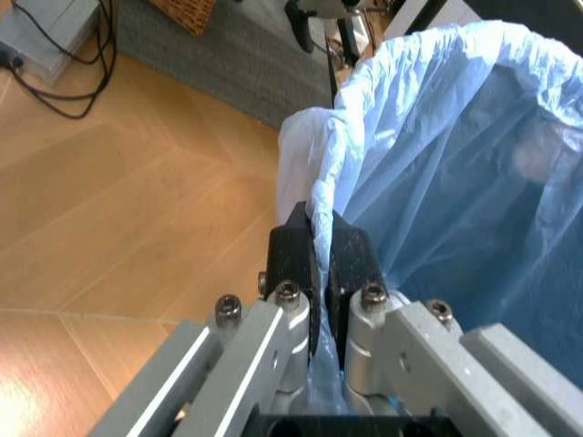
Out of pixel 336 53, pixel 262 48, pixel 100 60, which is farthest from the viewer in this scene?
pixel 336 53

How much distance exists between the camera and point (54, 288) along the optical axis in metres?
0.618

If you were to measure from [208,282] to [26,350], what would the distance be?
37.2 cm

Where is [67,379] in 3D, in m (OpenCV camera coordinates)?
(-0.435, 0.239, 0.580)

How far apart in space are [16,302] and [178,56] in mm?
627

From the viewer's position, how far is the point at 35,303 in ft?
1.946

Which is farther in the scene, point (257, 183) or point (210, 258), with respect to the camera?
point (257, 183)

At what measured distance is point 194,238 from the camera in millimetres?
808

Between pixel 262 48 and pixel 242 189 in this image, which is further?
pixel 262 48

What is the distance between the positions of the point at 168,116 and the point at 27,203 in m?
0.389

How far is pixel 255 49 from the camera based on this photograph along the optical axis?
104.8cm

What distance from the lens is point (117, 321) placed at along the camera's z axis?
2.144ft

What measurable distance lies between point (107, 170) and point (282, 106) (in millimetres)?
577

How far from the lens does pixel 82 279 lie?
64.7 cm

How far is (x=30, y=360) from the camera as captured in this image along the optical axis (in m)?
0.562

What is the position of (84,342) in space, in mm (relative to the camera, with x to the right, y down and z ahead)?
(-424, 194, 611)

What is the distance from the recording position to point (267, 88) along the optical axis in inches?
39.78

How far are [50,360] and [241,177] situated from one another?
58.9 centimetres

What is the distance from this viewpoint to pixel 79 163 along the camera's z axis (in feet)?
2.373

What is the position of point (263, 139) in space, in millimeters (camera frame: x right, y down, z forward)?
(-84, -216, 1065)

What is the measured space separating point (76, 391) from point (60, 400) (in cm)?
2.6

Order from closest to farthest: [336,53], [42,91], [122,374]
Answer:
[122,374]
[42,91]
[336,53]

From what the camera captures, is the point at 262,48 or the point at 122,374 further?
the point at 262,48
